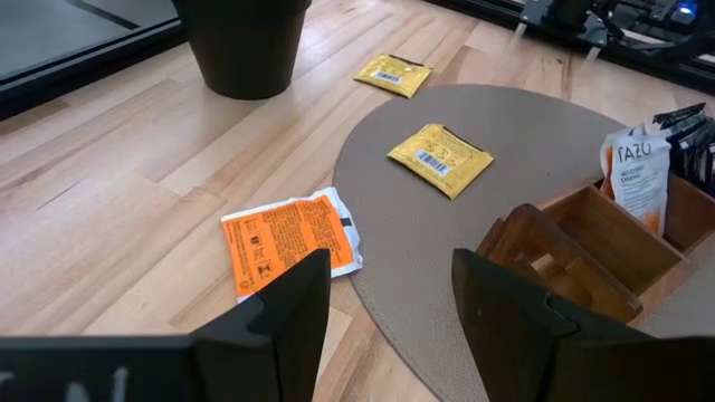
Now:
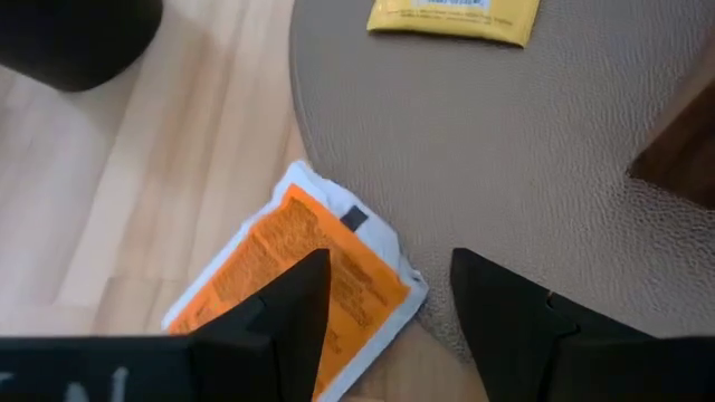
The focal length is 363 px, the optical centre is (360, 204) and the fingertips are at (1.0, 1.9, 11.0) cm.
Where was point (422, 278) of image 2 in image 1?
[360, 261]
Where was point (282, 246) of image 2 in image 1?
[307, 214]
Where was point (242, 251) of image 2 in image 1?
[286, 208]
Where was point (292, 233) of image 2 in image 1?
[314, 212]
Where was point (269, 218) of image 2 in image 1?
[306, 202]
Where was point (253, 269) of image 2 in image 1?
[288, 216]
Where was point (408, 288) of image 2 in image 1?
[352, 260]
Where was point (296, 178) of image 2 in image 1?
[328, 193]
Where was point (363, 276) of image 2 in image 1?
[337, 246]
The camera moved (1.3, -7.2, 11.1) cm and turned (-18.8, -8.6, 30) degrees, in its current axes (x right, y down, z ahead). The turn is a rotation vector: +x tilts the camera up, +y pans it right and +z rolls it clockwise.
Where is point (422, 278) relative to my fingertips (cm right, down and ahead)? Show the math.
Match in image 1: (360, 261)
Lens distortion: small
Without the rotation = (360, 261) rotated by (18.8, 8.6, -30) degrees = (411, 124)
Parallax in y = 124 - 278 = -154 px
Pixels from centre = 124 - 204 = -80 px
Depth = (focal length · move down - pixels from centre · move ahead) / parallax = (363 · (-7.2) - (-80) · 11.1) / (-154) = (-2613.6 - (-888)) / (-154) = -1725.6 / (-154) = 11.2 cm
Right of the camera = (x - centre x) · depth / focal length = (422 - 360) · 11.2 / 363 = 1.9 cm
Down from the camera = (y - centre y) · depth / focal length = (278 - 204) · 11.2 / 363 = 2.3 cm
Offset = (right, down, depth) - fingertips = (1.9, 2.3, 11.2) - (1.0, 1.9, 11.0) = (0.9, 0.4, 0.2) cm
Between the fingers? yes
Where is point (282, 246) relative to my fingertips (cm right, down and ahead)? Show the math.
Match in image 1: (307, 214)
Lens distortion: small
Without the rotation = (307, 214) rotated by (18.8, 8.6, -30) degrees = (340, 110)
Parallax in y = 110 - 246 = -136 px
Pixels from centre = 110 - 204 = -94 px
Depth = (focal length · move down - pixels from centre · move ahead) / parallax = (363 · (-7.2) - (-94) · 11.1) / (-136) = (-2613.6 - (-1043.4)) / (-136) = -1570.2 / (-136) = 11.5 cm
Right of the camera = (x - centre x) · depth / focal length = (282 - 360) · 11.5 / 363 = -2.5 cm
Down from the camera = (y - centre y) · depth / focal length = (246 - 204) · 11.5 / 363 = 1.3 cm
Offset = (right, down, depth) - fingertips = (-2.5, 1.3, 11.5) - (1.0, 1.9, 11.0) = (-3.5, -0.6, 0.5) cm
Between the fingers? maybe
